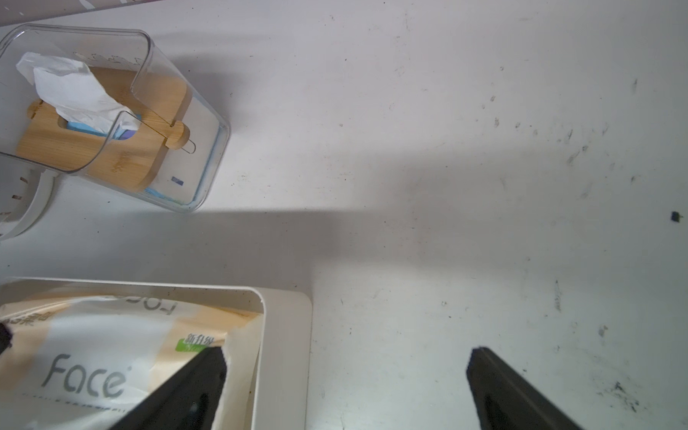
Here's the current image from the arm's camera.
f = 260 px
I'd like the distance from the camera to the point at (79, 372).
Roughly 0.155 m
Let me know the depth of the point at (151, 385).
Roughly 0.152 m
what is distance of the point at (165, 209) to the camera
Roughly 0.285 m
